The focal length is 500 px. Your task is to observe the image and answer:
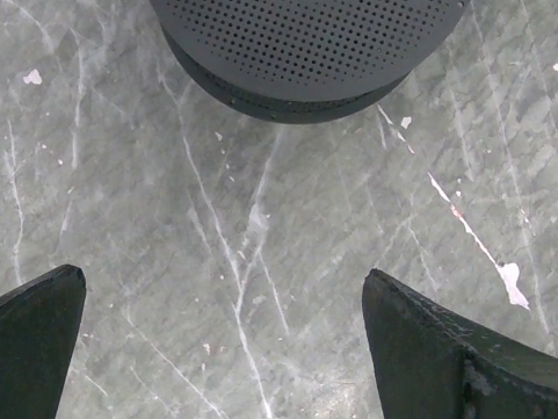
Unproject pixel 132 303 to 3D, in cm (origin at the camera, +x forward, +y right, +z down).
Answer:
(33.6, -10.1, 6.5)

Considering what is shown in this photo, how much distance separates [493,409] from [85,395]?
0.322 metres

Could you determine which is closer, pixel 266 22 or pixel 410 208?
pixel 266 22

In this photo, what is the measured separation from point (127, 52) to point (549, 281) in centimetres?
33.1

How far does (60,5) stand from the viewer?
341mm

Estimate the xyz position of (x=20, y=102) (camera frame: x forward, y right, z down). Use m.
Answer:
(0.336, -0.180, -0.075)

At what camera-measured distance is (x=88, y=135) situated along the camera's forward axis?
339mm

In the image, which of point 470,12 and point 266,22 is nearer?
point 266,22

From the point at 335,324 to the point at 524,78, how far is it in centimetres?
21.4

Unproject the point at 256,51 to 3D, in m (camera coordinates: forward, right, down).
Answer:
(0.282, -0.013, -0.088)

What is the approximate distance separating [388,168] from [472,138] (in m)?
0.062

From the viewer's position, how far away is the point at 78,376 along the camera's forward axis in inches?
13.08

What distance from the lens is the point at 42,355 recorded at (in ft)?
0.375

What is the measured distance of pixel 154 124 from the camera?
342mm

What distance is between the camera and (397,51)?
0.285 metres

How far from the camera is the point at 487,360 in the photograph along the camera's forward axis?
8.2cm

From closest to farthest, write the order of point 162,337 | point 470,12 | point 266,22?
point 266,22 < point 162,337 < point 470,12

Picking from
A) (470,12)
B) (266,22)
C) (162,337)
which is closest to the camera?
(266,22)

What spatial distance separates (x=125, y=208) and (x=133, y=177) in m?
0.022

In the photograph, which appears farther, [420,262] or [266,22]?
[420,262]

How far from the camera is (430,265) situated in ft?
1.149

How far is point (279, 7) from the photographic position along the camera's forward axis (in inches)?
11.12

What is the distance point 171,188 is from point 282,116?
9.1 cm
